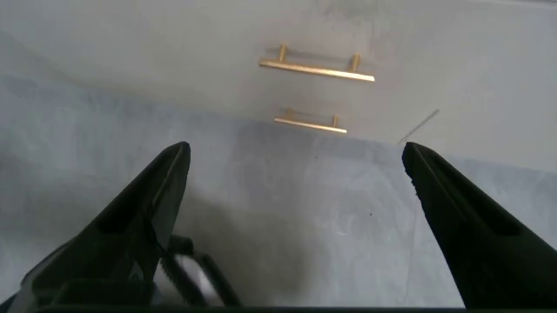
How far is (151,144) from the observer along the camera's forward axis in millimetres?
828

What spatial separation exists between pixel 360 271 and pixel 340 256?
0.061 meters

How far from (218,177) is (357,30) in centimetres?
58.7

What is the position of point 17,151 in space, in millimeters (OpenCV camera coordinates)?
(-796, -15, 871)

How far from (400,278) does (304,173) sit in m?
0.349

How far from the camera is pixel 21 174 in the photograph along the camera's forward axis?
85.5cm

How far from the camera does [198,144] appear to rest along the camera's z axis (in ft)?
2.649

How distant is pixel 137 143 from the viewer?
2.737 feet

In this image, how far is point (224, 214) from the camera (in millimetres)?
758

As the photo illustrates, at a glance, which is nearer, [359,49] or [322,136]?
[359,49]

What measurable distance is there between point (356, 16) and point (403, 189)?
1.906 ft

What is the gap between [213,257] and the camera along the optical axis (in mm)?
750

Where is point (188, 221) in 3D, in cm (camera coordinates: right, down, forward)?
(-23.9, 17.5, 76.9)

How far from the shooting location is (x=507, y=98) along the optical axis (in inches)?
12.77

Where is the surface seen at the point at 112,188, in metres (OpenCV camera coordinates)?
(-0.471, 0.091, 0.815)

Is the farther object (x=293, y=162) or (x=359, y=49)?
(x=293, y=162)

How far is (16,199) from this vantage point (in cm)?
84.0

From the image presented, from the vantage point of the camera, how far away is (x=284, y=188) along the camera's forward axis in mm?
753

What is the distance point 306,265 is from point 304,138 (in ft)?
1.080

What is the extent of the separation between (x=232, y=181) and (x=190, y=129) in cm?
20.4
